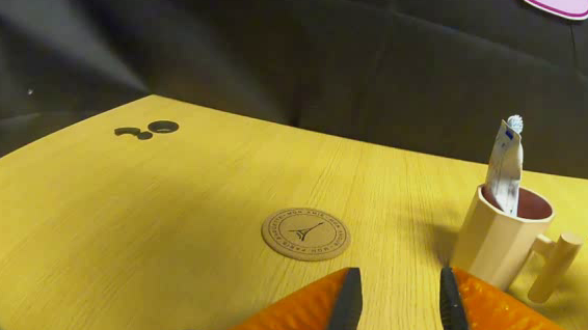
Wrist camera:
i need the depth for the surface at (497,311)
9.6 cm.
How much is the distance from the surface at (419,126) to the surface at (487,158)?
15.9 cm.
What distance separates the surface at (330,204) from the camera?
40.3 cm.
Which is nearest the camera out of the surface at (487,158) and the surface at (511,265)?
The surface at (511,265).
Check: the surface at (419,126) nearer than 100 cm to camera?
Yes.
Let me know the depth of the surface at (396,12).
42.2 cm.
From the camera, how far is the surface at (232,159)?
48.1 cm.
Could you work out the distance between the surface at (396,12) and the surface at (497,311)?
46.1 cm.
